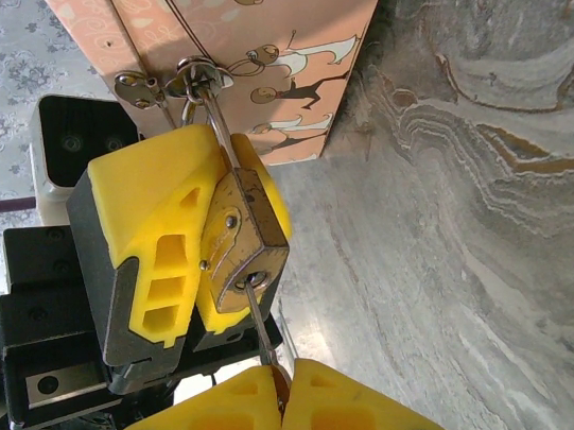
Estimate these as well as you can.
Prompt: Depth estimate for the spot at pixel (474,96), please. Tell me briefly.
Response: Roughly 9.6 cm from the viewpoint.

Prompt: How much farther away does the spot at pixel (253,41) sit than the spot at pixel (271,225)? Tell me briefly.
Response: It's 2.2 cm farther away.

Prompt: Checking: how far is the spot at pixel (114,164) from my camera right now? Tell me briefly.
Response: Roughly 11.0 cm.

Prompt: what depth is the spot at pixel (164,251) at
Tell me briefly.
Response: About 10.9 cm.

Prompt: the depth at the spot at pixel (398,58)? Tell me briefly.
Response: That's 13.1 cm.

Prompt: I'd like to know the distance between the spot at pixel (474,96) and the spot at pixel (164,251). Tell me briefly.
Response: My estimate is 8.5 cm.

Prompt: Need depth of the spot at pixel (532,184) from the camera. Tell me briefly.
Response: Close to 8.2 cm.

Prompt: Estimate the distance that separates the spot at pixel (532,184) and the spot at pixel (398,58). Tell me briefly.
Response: Just about 6.6 cm.

